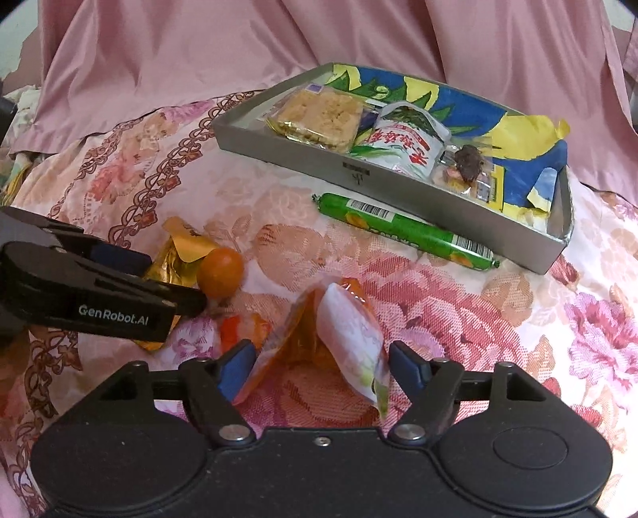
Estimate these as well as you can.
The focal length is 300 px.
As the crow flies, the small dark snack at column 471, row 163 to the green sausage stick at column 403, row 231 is 4.0 inches.
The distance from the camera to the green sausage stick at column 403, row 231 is 7.9 inches.
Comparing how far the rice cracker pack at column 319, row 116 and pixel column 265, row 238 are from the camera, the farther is the rice cracker pack at column 319, row 116.
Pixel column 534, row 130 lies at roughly 10.7 inches from the camera.
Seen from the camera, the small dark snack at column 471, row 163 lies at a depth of 8.8 inches.
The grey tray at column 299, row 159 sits 9.6 inches from the camera.
